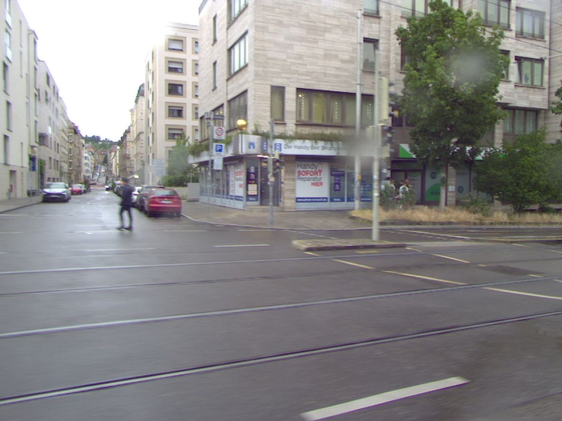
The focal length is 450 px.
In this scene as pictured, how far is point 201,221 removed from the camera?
20.7 m

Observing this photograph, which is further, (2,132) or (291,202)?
(2,132)

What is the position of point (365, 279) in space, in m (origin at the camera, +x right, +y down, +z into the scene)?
(1.50, 1.17, 8.03)

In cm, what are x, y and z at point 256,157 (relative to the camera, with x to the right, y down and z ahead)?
(-140, -297, 2570)

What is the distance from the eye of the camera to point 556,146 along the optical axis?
27.3 m

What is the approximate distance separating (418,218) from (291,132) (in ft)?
26.4

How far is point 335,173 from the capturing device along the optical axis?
2570 cm

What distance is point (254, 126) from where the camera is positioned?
74.9ft

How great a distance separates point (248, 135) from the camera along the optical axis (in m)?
23.0

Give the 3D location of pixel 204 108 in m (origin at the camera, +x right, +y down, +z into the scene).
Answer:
(-5.75, -7.41, 33.44)

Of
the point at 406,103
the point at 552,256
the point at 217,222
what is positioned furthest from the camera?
the point at 406,103

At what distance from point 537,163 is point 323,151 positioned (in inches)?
442

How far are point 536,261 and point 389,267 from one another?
3.96m

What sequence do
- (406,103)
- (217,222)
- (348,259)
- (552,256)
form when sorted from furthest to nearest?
(406,103)
(217,222)
(552,256)
(348,259)

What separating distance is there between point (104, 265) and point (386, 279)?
5.05 m

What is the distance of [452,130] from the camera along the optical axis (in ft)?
70.9

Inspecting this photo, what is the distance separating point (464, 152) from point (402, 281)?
17558 mm

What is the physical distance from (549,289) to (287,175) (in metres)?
17.7

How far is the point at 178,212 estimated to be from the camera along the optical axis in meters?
22.6

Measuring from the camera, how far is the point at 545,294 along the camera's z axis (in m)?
7.08

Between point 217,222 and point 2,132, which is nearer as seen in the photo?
point 217,222

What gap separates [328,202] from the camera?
25.6 meters

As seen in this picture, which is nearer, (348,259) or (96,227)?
(348,259)
